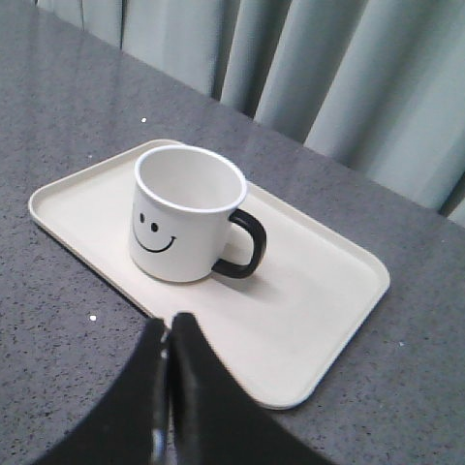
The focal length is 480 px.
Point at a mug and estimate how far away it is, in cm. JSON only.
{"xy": [190, 189], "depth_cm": 44.1}
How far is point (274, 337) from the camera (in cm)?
38.9
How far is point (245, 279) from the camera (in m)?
0.434
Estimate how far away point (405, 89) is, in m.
0.571
